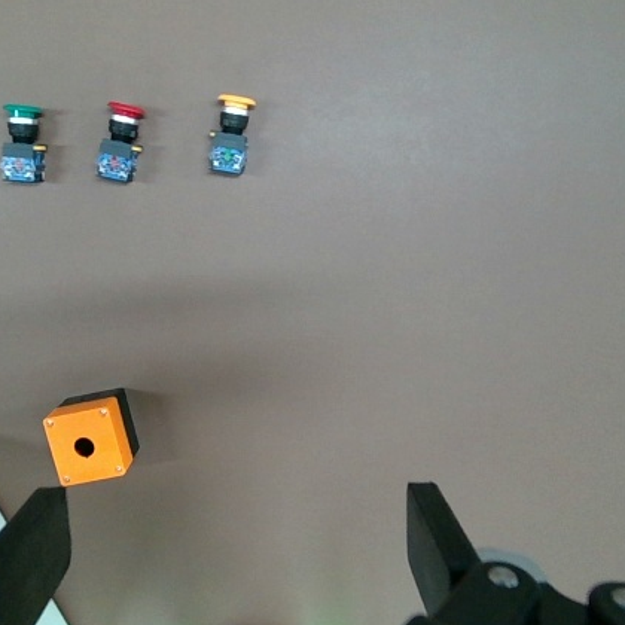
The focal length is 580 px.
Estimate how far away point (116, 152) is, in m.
0.587
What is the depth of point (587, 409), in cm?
65.3
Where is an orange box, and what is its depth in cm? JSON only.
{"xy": [91, 438], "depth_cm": 59.8}
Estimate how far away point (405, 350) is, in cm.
64.5
